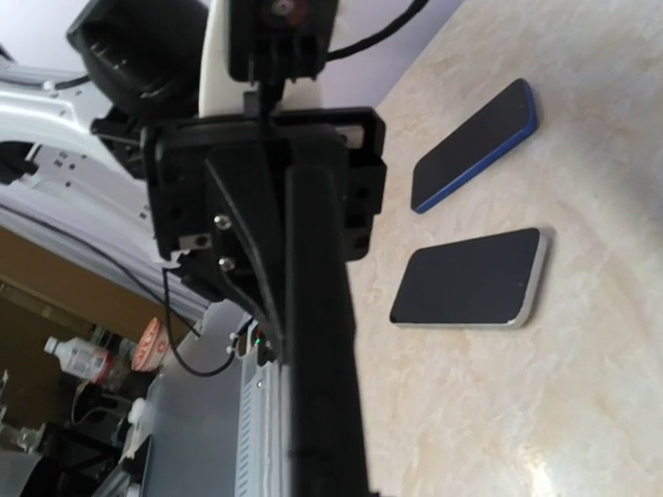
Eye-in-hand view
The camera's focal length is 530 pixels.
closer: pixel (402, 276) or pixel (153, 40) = Pixel (153, 40)
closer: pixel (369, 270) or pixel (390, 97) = Pixel (369, 270)
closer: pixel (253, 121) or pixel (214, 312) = Pixel (253, 121)
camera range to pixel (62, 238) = 33 inches
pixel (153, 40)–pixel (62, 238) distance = 28 inches
